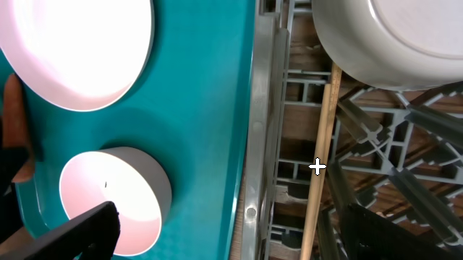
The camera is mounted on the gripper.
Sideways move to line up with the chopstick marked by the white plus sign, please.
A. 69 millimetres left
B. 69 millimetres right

B

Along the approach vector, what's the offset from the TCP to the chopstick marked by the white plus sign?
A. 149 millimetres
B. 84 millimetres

B

